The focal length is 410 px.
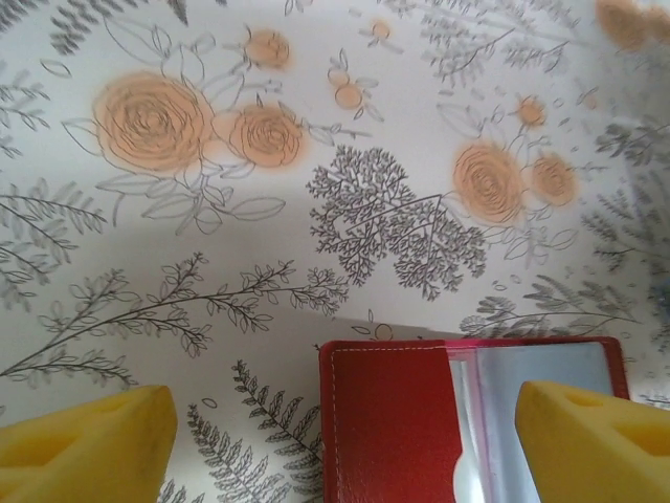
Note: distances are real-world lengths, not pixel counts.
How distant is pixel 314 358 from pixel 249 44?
13.0 centimetres

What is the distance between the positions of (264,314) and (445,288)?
0.254 ft

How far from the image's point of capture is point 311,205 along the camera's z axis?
6.37 inches

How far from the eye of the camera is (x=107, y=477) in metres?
0.069

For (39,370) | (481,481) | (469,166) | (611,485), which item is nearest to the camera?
(611,485)

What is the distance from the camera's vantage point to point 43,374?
0.121m

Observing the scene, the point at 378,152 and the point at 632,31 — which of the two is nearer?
the point at 378,152

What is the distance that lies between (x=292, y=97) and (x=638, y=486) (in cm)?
16.1

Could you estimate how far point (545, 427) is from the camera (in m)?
0.082

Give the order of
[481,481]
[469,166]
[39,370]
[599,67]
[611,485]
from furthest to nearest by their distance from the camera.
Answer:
[599,67] → [469,166] → [481,481] → [39,370] → [611,485]

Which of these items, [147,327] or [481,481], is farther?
[481,481]

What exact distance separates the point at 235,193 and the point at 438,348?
97 millimetres

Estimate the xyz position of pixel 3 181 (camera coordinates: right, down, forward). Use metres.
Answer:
(-0.107, -0.022, 0.129)

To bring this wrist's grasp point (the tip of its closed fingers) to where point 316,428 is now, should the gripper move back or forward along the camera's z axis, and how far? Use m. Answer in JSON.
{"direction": "forward", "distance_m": 0.050}

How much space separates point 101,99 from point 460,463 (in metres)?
0.186

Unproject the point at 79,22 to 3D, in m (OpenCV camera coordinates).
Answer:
(-0.095, -0.084, 0.147)

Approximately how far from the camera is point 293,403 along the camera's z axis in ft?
0.470

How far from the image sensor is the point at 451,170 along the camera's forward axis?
18.9 centimetres

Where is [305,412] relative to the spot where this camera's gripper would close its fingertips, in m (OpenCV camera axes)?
(-0.014, 0.022, 0.050)

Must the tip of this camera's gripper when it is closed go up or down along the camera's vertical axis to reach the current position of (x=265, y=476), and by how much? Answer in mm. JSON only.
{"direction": "down", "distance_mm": 40}

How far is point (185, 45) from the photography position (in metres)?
0.159

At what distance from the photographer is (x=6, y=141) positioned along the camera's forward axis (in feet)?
0.431

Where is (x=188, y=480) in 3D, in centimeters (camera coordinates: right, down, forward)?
(-4.7, 7.2, 12.8)

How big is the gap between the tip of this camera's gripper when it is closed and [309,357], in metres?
0.057

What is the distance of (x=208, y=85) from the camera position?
159 mm

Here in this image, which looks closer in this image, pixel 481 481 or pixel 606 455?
pixel 606 455

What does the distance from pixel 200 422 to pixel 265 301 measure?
0.045 metres
